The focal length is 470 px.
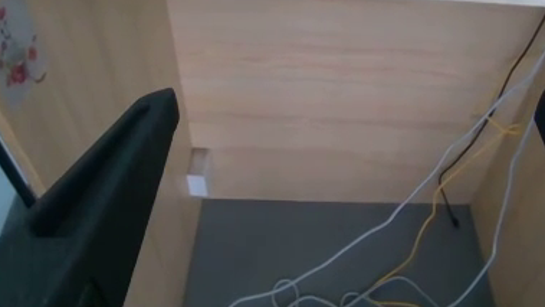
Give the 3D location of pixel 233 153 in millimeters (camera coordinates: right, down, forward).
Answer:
(-91, 0, 1167)

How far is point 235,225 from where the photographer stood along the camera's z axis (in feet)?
4.092

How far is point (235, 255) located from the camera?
1.202 meters

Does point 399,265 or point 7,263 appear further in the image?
point 399,265

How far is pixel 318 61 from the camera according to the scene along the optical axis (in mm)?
941

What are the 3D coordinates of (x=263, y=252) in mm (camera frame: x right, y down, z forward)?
(-18, 245, 1203)

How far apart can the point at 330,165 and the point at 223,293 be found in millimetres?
393

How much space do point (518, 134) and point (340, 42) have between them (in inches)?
18.29

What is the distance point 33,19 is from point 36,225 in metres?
0.423

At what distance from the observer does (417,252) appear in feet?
3.914

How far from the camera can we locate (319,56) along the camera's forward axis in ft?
3.057

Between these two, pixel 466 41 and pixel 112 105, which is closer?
pixel 112 105

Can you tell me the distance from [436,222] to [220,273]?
0.570 metres

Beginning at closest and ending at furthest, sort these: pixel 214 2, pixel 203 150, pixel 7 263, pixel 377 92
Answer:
pixel 7 263 → pixel 214 2 → pixel 377 92 → pixel 203 150

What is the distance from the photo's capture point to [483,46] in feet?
2.904

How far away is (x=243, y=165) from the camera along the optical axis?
1199 millimetres

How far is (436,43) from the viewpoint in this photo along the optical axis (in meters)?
0.888

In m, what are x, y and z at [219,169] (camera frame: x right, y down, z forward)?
(-0.131, 0.039, 1.219)

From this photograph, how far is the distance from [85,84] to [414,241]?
92.0 centimetres

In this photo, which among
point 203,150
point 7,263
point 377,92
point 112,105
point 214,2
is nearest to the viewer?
point 7,263

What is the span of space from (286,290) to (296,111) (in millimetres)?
429

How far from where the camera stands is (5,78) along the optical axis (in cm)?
41.9

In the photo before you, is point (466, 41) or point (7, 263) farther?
point (466, 41)
